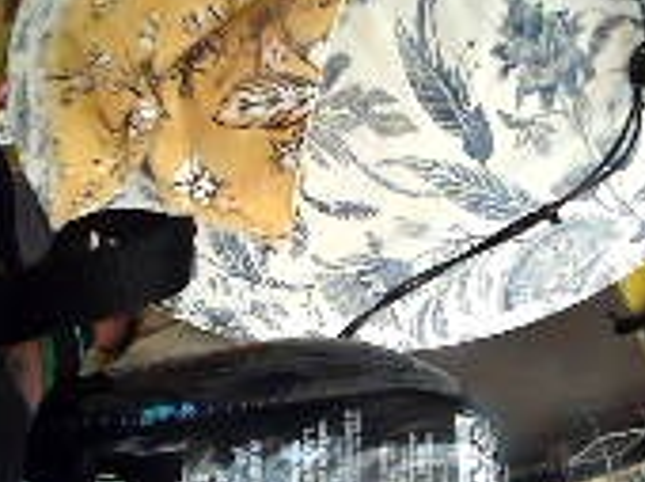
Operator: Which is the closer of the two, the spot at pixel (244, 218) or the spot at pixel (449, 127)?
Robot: Closer: the spot at pixel (449, 127)
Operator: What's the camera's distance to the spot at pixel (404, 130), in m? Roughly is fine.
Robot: 0.18 m, roughly.
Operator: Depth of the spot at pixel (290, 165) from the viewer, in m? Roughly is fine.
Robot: Somewhere near 0.19 m.
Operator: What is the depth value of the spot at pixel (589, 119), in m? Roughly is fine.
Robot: About 0.13 m.
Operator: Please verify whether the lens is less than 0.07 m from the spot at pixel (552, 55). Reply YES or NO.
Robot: NO
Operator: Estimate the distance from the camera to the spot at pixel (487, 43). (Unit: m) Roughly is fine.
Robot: It's 0.14 m away.
